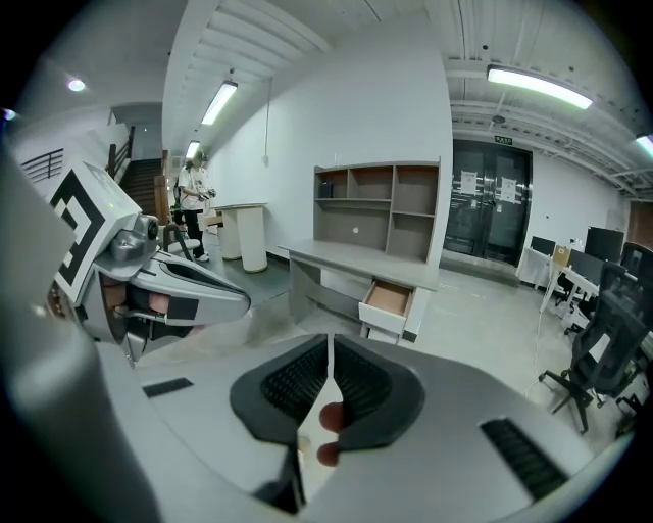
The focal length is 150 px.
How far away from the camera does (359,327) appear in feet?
4.188

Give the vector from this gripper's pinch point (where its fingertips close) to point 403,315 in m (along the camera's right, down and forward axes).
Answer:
(0.302, 0.166, 0.457)

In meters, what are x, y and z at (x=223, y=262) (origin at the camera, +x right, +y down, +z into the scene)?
(-1.498, 0.024, 1.935)

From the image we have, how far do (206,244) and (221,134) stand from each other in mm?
2496

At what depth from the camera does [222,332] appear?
910 millimetres

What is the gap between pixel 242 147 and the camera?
1.970 meters

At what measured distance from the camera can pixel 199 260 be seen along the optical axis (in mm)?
1895

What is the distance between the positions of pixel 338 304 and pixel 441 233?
0.868 m

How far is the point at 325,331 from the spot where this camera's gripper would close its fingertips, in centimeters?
125.1

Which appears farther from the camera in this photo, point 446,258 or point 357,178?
point 446,258

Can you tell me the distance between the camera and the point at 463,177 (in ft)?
7.750

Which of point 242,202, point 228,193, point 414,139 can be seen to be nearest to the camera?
point 414,139

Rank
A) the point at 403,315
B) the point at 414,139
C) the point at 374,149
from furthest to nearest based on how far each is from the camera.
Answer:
the point at 374,149, the point at 414,139, the point at 403,315

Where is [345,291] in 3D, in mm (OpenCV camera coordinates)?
(133, 265, 1283)

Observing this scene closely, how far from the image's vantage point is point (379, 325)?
2.063 feet

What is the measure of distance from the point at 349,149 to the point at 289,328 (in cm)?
153.3

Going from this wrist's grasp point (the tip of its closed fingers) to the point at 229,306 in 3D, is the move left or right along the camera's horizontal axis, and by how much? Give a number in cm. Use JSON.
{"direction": "left", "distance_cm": 8.0}

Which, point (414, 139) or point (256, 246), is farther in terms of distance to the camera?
point (256, 246)

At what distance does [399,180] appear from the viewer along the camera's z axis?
87.7cm

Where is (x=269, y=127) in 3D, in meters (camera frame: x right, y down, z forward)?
(-0.747, -1.662, 1.499)

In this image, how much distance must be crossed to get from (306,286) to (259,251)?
2.505ft

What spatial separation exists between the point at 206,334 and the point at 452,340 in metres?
1.967

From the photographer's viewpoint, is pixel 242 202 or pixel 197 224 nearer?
pixel 197 224

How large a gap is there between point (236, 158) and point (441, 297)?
3828 millimetres

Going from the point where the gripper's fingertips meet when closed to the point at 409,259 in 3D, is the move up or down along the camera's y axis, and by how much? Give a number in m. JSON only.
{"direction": "up", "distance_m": 0.055}

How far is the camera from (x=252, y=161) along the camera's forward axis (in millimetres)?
1859

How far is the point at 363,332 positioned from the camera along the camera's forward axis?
88.9 cm
